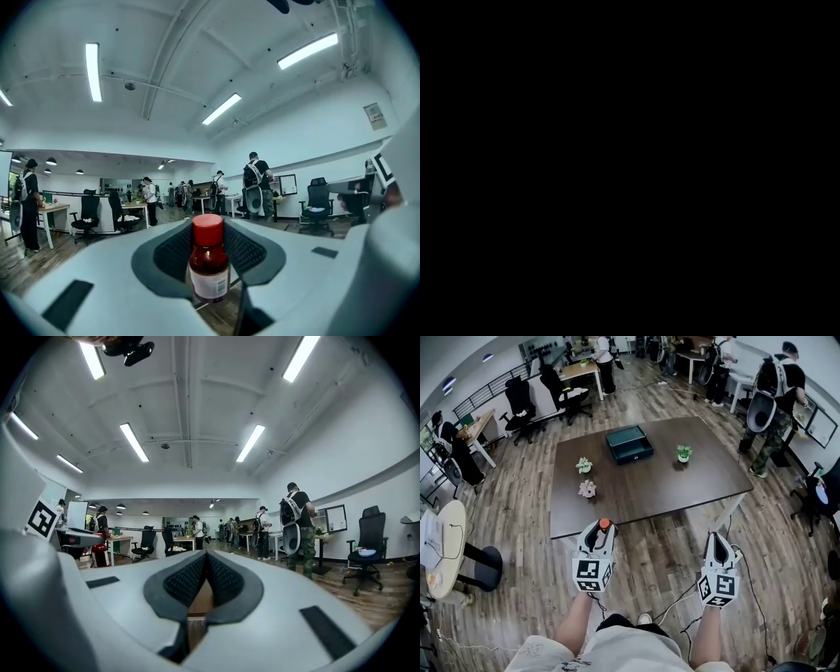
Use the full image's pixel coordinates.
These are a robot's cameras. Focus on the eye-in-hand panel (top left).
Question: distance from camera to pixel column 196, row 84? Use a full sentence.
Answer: The distance from the camera to pixel column 196, row 84 is 209.9 cm.

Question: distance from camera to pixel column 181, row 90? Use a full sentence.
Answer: The distance from the camera to pixel column 181, row 90 is 221.6 cm.

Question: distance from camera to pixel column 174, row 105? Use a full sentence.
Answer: The distance from the camera to pixel column 174, row 105 is 267.2 cm.

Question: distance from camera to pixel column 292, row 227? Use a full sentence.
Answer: The distance from the camera to pixel column 292, row 227 is 184.8 cm.

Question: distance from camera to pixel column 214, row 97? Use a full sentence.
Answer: The distance from the camera to pixel column 214, row 97 is 255.1 cm.

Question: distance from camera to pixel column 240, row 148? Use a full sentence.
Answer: The distance from the camera to pixel column 240, row 148 is 357.2 cm.

